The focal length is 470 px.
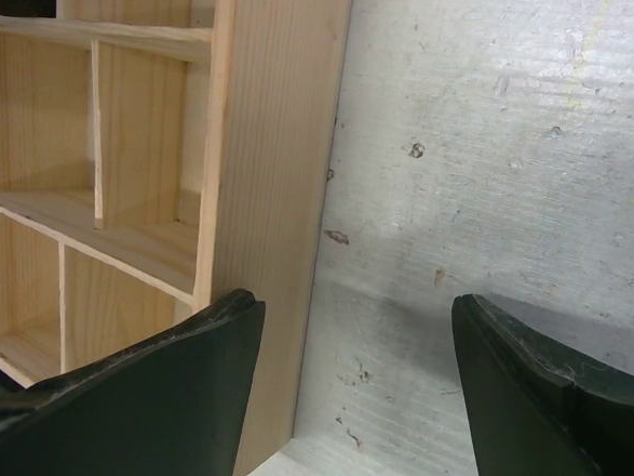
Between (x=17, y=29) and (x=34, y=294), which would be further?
(x=34, y=294)

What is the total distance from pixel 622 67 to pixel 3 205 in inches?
9.28

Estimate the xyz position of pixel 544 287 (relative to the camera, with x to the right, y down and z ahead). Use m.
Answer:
(0.069, 0.015, 0.136)

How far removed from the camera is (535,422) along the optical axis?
7.7 cm

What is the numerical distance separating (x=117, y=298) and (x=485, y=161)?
163mm

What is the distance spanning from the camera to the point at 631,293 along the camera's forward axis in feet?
0.402

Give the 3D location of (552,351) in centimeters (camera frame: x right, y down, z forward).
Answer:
(4.7, 2.2, 8.8)

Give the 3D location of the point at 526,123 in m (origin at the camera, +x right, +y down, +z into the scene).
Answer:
(0.062, -0.034, 0.133)

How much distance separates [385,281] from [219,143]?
0.247 ft

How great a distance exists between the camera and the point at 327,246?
18.2 centimetres

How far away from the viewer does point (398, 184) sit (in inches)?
6.32

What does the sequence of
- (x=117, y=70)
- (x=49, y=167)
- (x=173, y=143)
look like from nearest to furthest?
(x=117, y=70) → (x=173, y=143) → (x=49, y=167)

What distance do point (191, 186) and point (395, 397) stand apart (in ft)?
0.416

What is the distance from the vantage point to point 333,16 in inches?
5.97

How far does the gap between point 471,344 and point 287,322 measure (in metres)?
0.077

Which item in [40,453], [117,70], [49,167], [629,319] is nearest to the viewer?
[40,453]

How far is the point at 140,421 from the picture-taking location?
7.4 cm

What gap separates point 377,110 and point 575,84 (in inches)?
2.48

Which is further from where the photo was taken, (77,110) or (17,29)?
(77,110)

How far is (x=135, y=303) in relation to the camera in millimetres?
220

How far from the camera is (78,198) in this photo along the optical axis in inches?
9.31

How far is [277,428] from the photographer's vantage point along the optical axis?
7.68 inches
